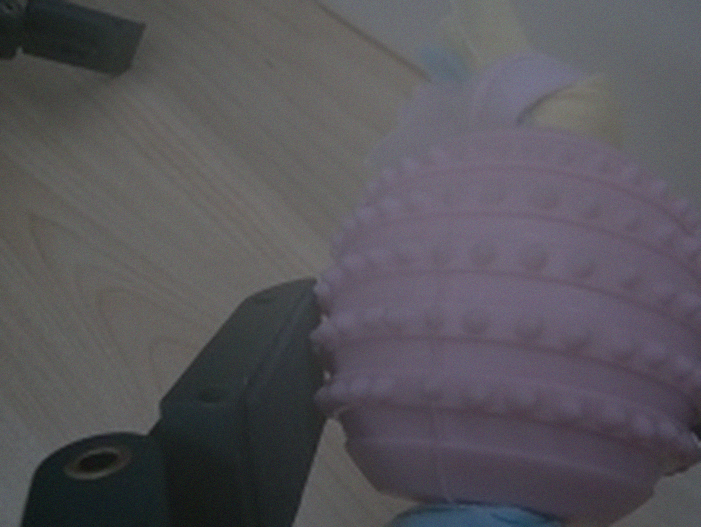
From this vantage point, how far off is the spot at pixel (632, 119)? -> 18.8 centimetres
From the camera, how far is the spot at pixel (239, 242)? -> 25.6 centimetres
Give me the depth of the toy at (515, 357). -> 6.9 centimetres
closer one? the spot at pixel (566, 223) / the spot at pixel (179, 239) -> The spot at pixel (566, 223)
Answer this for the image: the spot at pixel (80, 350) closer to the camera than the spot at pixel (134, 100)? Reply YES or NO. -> YES
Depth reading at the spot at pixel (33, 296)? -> 26.2 centimetres
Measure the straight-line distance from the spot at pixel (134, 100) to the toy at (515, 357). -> 26.1 centimetres
